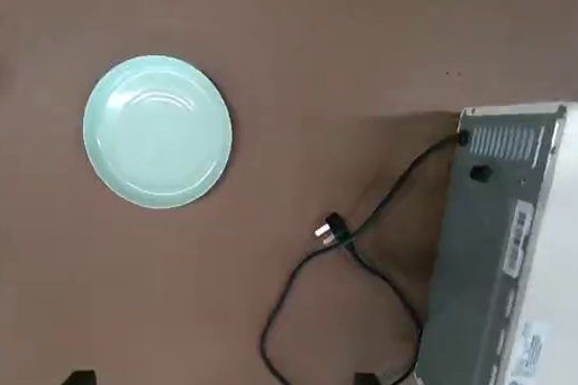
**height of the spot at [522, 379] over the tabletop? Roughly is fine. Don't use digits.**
Twenty-one centimetres

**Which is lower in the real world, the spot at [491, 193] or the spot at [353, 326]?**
The spot at [353, 326]

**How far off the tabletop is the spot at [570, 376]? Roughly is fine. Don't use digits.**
Twenty-one centimetres

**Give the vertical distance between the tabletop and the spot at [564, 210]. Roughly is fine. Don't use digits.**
Twenty-one centimetres

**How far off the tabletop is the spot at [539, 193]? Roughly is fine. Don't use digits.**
Twenty centimetres

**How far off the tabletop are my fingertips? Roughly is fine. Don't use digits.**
Forty-three centimetres

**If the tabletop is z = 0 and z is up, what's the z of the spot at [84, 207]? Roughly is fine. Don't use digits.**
Zero centimetres

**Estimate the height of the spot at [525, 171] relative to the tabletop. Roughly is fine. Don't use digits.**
Seventeen centimetres

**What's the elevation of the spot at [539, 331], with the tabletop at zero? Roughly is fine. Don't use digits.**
Twenty-one centimetres

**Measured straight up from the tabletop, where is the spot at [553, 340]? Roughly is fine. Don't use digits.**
Twenty-one centimetres

